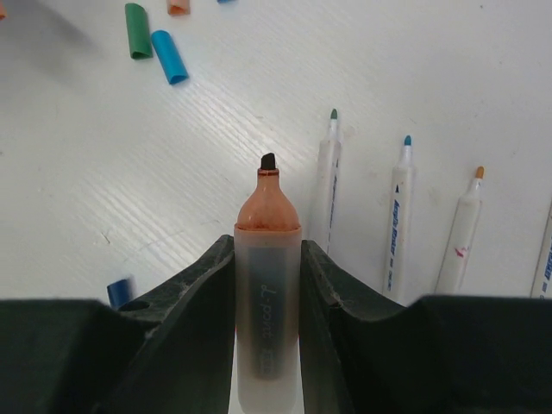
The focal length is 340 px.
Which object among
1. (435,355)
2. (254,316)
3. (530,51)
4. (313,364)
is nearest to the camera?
(435,355)

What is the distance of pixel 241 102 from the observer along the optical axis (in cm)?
21.1

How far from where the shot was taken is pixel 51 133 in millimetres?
218

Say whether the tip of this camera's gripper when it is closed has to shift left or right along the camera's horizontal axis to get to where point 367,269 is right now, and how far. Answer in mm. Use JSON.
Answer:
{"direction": "right", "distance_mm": 62}

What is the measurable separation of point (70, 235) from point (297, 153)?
15.8 cm

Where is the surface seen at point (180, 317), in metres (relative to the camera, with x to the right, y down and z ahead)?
(-0.018, 0.022, 0.064)

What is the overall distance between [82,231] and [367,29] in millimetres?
222

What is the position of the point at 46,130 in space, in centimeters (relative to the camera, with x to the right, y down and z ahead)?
(-14.8, -4.8, 21.8)

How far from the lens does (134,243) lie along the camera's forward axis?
219 millimetres

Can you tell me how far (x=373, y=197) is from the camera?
0.690 feet

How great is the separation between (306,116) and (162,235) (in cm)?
11.9

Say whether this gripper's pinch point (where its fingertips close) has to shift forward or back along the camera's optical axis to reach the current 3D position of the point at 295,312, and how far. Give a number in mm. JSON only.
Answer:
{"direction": "back", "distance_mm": 27}

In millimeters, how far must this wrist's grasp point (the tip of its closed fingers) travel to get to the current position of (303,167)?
78

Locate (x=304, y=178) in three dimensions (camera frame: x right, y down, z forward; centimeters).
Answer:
(1.9, -1.6, 21.2)

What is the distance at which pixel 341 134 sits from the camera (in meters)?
0.210

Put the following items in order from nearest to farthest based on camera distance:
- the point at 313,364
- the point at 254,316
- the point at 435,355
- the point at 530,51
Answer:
the point at 435,355 < the point at 313,364 < the point at 254,316 < the point at 530,51

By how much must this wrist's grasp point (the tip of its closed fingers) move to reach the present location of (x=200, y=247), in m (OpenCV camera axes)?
(-0.044, 0.009, 0.068)

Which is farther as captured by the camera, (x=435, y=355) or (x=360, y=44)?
(x=360, y=44)

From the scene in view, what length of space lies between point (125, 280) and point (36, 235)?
0.223 feet

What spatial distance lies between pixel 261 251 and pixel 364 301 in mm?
48

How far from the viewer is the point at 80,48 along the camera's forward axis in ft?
0.703

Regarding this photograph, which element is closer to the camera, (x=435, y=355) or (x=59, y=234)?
(x=435, y=355)

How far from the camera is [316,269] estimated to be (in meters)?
0.102

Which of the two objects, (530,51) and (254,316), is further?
(530,51)

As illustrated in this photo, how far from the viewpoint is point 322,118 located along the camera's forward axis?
210 mm

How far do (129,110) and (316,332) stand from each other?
0.636ft

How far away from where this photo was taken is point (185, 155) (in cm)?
21.5
